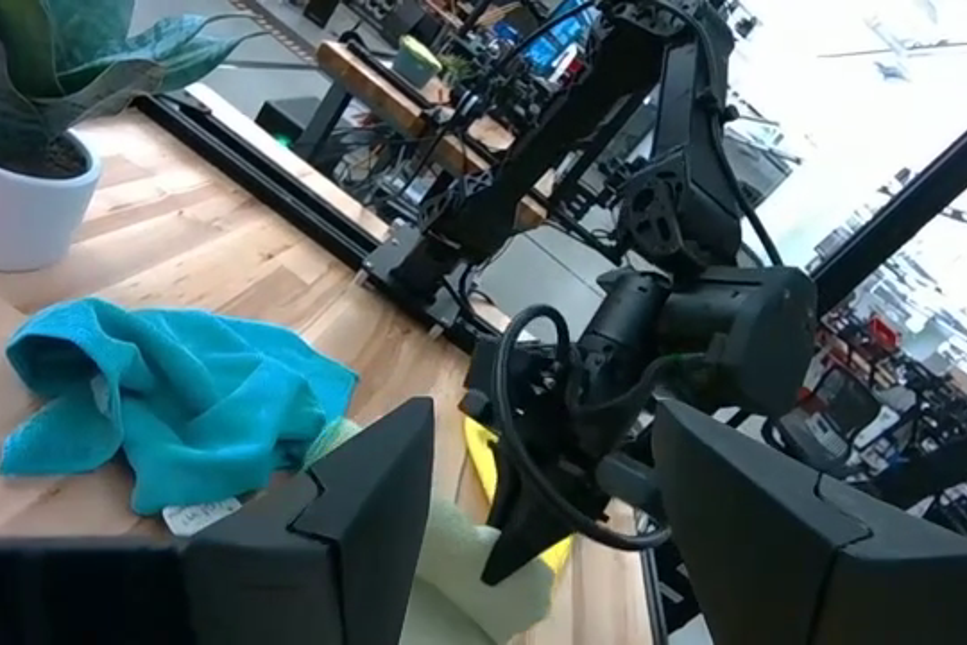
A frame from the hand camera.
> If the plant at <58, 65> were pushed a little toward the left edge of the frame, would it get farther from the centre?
yes
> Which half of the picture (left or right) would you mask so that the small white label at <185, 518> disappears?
left
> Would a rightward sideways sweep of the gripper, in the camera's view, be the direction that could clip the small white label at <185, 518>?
no
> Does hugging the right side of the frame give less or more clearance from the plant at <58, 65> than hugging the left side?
more
